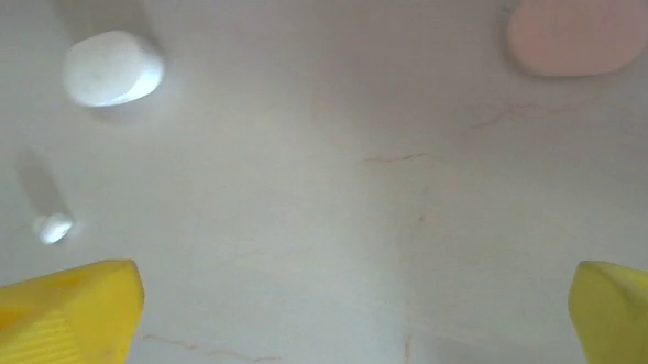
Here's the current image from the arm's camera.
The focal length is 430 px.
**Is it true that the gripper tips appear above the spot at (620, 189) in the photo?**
No.

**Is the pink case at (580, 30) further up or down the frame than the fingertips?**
Up.

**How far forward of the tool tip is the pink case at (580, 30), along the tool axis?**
Approx. 12.5 centimeters.

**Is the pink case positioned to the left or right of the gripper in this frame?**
Right.

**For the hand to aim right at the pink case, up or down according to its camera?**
Up.

